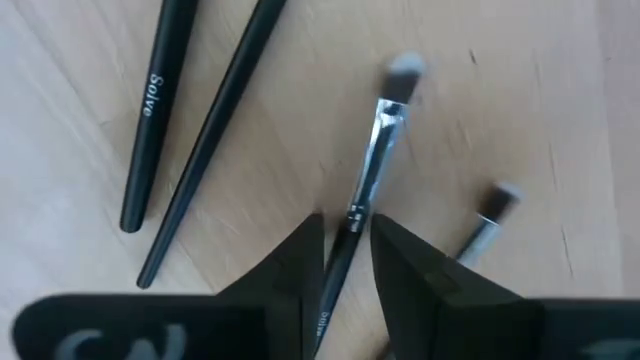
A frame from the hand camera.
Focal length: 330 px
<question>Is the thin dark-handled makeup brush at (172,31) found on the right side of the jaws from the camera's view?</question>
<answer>nope</answer>
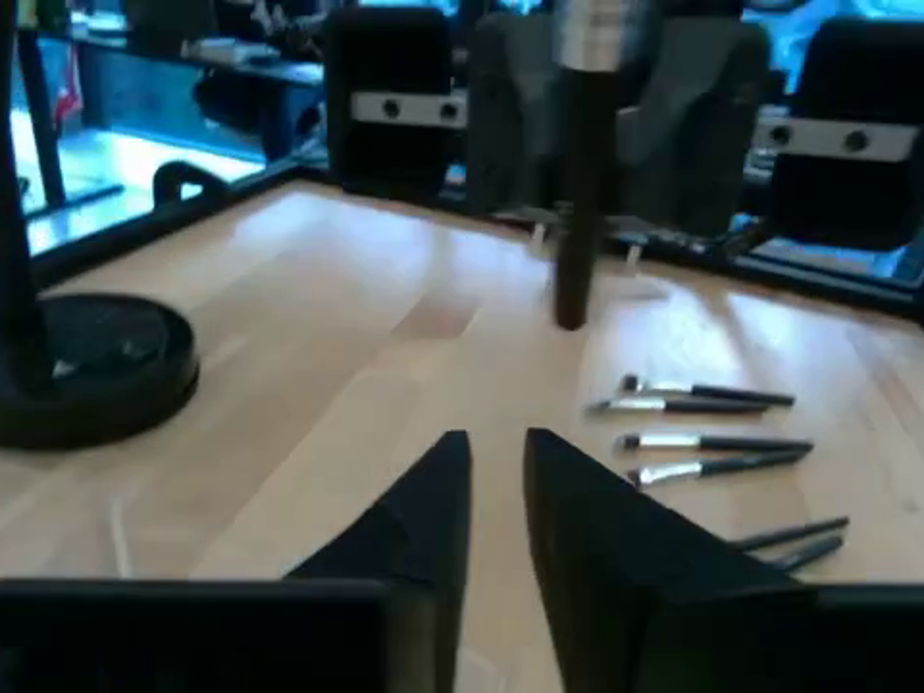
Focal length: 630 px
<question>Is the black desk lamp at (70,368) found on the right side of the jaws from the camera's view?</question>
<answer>nope</answer>
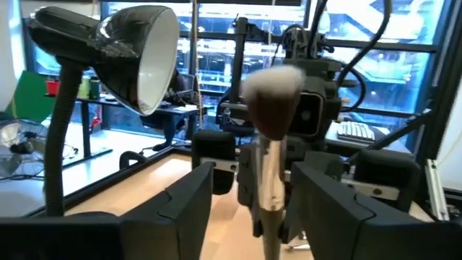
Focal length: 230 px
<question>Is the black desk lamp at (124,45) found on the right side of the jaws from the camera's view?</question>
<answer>nope</answer>
